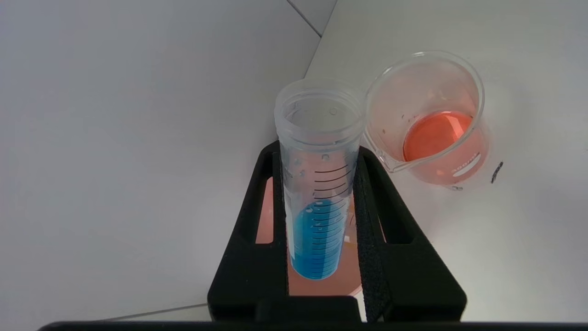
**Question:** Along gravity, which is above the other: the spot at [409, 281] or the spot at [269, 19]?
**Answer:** spot at [409, 281]

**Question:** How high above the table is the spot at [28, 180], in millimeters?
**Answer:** 243

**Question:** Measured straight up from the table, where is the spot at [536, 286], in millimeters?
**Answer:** 0

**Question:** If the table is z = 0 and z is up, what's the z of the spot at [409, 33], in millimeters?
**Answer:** 0

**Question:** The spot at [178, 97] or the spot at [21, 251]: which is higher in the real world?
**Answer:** spot at [21, 251]

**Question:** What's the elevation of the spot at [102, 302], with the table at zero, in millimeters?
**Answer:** 153

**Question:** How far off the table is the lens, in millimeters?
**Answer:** 305

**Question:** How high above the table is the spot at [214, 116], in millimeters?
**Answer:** 111

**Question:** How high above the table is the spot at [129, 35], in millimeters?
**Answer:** 216

